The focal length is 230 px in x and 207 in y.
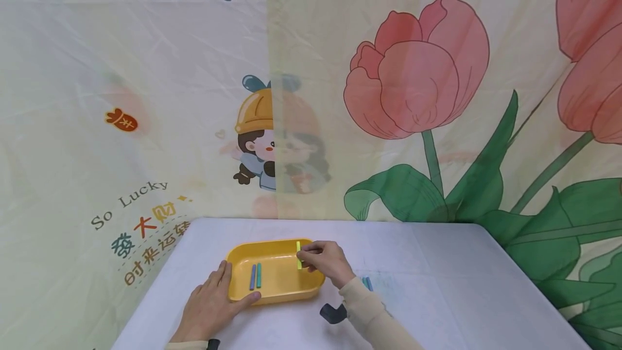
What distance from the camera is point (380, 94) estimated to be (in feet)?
1.638

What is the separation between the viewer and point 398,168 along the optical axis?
0.643 metres

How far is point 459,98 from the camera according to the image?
499 millimetres

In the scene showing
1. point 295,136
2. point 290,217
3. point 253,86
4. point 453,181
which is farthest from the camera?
point 290,217

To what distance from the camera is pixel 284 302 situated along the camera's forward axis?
0.553m

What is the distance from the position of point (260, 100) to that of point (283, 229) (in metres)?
0.468

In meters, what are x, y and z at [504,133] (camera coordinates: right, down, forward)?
(0.475, -0.115, 0.568)

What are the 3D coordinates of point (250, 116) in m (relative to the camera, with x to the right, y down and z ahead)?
(-0.151, -0.157, 0.558)

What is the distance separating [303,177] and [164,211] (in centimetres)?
44.8

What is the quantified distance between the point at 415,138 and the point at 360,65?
254 mm

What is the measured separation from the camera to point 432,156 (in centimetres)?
60.6

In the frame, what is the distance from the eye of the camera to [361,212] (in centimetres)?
76.2

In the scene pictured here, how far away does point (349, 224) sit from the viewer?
0.793 m

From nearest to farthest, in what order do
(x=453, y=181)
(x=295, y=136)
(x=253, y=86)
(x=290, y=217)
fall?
(x=253, y=86) → (x=295, y=136) → (x=453, y=181) → (x=290, y=217)

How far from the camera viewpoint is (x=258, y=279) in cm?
59.0

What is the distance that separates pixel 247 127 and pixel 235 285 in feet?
1.448

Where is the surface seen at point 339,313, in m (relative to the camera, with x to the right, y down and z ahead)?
(0.051, 0.289, 0.430)

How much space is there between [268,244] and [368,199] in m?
0.342

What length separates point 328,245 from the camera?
512 mm

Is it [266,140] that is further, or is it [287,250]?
[287,250]

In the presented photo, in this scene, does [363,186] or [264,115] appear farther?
[363,186]

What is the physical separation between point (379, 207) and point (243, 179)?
1.457ft

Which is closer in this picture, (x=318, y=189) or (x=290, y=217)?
(x=318, y=189)
